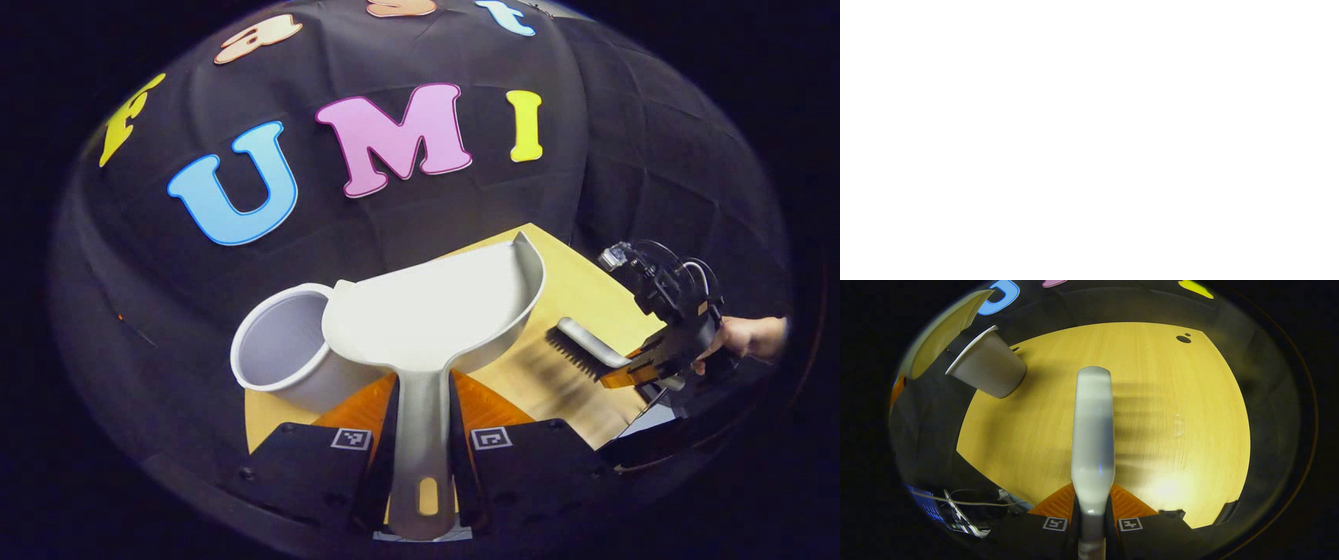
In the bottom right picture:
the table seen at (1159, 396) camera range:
0.24m
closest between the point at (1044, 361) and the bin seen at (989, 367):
the bin seen at (989, 367)
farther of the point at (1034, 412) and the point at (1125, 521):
the point at (1034, 412)
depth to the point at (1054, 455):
0.26m
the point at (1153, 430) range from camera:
0.22m
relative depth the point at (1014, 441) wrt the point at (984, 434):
-0.05m
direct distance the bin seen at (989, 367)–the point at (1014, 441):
0.23m
